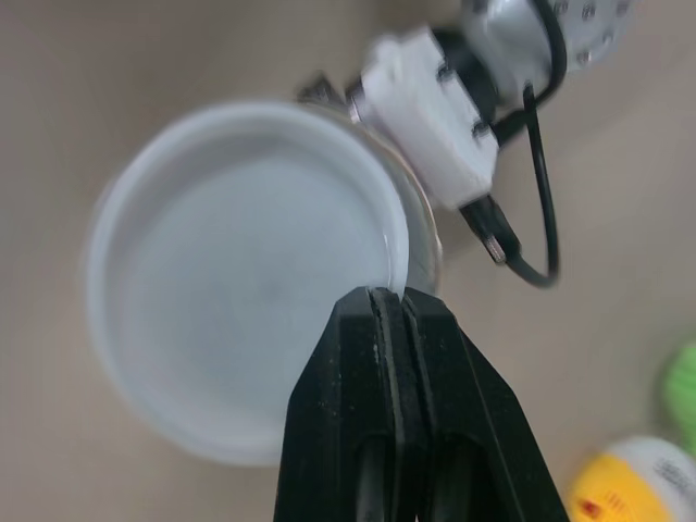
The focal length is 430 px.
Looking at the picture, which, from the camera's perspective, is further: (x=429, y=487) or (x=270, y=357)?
(x=270, y=357)

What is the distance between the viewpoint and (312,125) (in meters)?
0.097

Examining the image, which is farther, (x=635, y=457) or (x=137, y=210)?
(x=635, y=457)

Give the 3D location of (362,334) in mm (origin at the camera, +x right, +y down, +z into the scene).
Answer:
(2, 12, 70)

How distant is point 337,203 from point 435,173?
0.100ft

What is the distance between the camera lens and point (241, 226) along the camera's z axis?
0.348 feet

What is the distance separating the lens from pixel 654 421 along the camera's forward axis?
332 millimetres

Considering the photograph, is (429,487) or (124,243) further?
(124,243)

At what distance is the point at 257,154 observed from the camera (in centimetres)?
10.3

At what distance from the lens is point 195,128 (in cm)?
9.5

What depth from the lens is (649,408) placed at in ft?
1.082

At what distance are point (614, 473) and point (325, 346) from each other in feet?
1.043

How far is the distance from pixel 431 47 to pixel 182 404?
0.126m

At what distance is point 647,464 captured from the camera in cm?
28.9

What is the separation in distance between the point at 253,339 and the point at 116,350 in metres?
0.031

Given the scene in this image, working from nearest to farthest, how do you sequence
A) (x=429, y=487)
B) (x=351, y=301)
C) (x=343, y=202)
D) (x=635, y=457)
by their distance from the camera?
1. (x=429, y=487)
2. (x=351, y=301)
3. (x=343, y=202)
4. (x=635, y=457)

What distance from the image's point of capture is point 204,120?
0.312 ft

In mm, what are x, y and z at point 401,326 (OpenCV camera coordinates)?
(9, 11, 72)

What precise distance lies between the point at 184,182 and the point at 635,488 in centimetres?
34.0

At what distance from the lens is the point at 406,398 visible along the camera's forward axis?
61 millimetres

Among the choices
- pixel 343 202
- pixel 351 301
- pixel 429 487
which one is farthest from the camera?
pixel 343 202

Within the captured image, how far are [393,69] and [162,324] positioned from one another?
8.7 cm

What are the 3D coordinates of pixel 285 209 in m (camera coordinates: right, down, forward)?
(-0.016, -0.013, 0.106)
